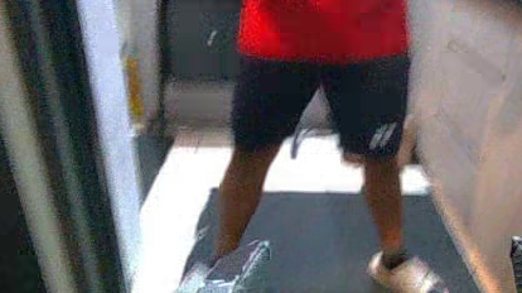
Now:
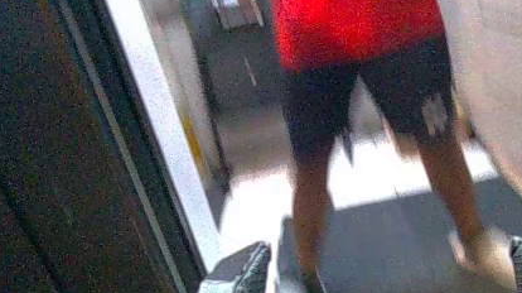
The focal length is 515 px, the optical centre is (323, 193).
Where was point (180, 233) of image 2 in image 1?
[101, 197]
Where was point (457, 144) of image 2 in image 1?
[397, 163]
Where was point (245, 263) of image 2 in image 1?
on the gripper
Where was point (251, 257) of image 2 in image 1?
on the gripper
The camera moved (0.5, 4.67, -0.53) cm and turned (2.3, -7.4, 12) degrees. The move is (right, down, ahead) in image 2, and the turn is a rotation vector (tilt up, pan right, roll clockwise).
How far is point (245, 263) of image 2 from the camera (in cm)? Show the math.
In image 1: it moves with the camera, so can't triangulate
Estimated depth ≈ 9.9 cm
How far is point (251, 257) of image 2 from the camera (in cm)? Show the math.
In image 1: it moves with the camera, so can't triangulate
Estimated depth ≈ 10.1 cm
